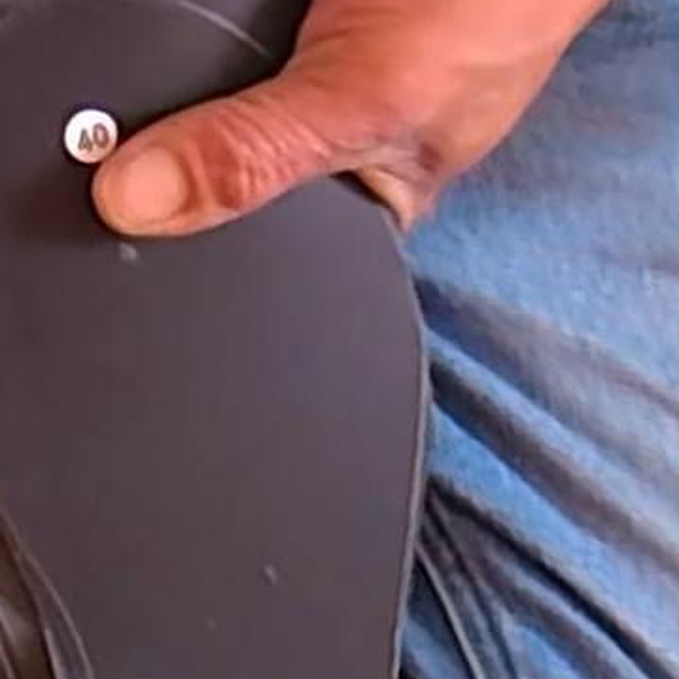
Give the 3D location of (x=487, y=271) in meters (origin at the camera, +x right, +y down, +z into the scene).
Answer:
(0.037, -0.017, 0.377)

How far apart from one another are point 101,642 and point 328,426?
0.070 meters

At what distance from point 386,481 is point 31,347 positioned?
0.083m

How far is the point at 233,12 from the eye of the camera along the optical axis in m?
0.291

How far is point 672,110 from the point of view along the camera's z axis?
40.3 centimetres

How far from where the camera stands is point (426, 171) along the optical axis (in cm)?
31.0

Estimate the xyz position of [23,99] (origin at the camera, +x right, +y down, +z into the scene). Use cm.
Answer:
(-6.1, -4.6, 28.0)

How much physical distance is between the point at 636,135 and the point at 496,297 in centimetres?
6.0

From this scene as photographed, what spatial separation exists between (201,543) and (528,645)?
0.268ft

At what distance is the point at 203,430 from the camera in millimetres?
315

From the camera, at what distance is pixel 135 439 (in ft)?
1.024

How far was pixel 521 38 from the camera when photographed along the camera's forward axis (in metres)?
0.296

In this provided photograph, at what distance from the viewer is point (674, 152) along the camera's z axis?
39.5cm

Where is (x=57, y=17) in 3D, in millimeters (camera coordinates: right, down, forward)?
(-53, -60, 277)

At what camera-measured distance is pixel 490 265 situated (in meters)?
0.378

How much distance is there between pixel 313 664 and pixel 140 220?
10.9 cm

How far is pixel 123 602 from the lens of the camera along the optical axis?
316 mm

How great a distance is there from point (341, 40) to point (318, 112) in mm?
14
